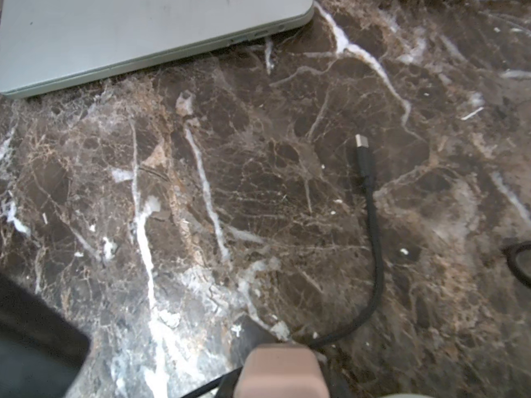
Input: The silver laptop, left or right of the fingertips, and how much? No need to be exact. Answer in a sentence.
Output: The left/right displacement of the silver laptop relative to the tool tip is 135 mm to the left.
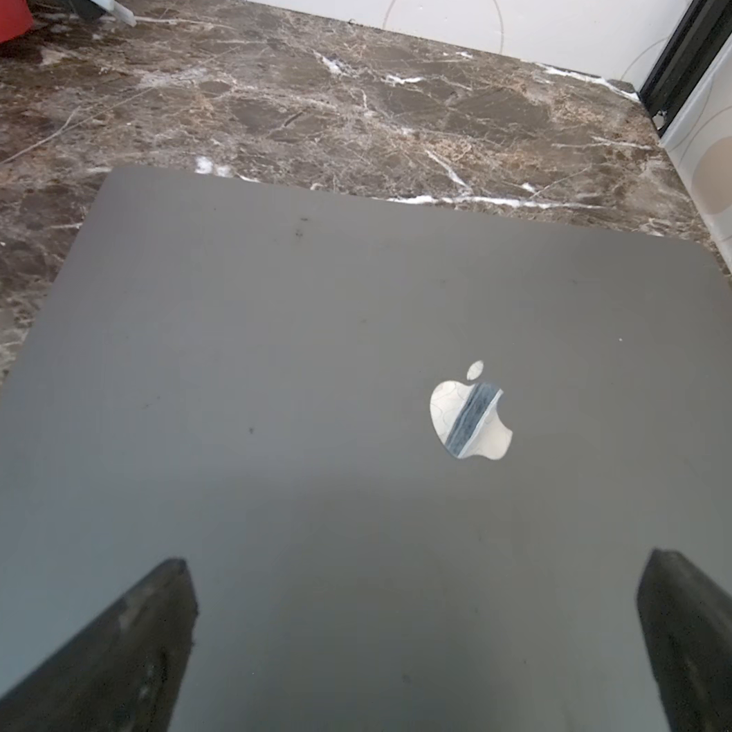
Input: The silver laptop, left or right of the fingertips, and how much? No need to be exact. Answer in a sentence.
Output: The left/right displacement of the silver laptop relative to the tool tip is 55 mm to the left.
